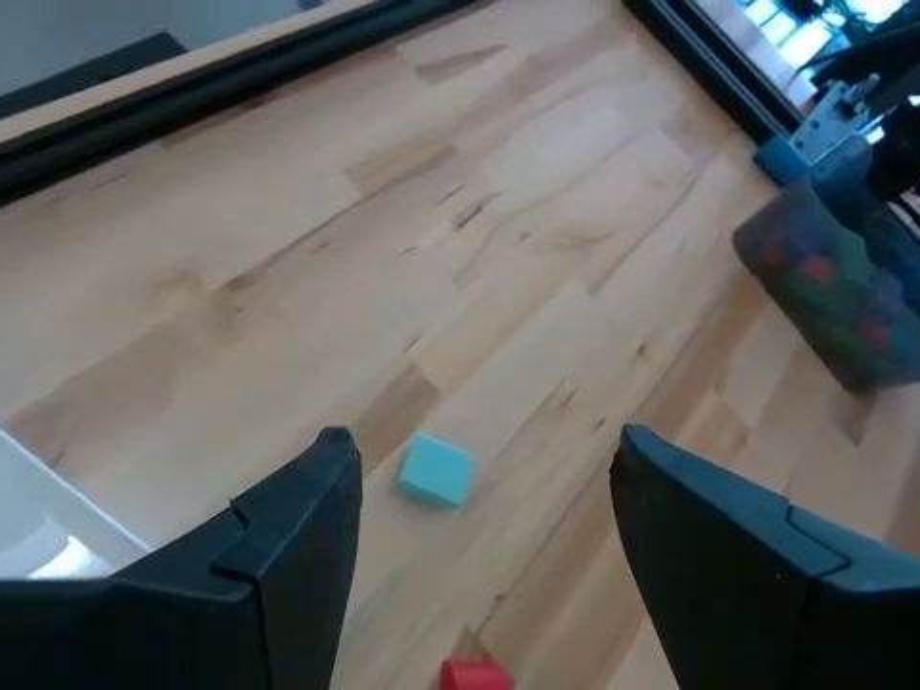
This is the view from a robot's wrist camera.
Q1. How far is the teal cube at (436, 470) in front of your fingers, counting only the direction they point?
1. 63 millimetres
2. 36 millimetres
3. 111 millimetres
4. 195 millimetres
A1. 4.

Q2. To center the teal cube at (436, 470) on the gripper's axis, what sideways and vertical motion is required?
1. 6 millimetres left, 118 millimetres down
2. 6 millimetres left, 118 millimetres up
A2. 1.

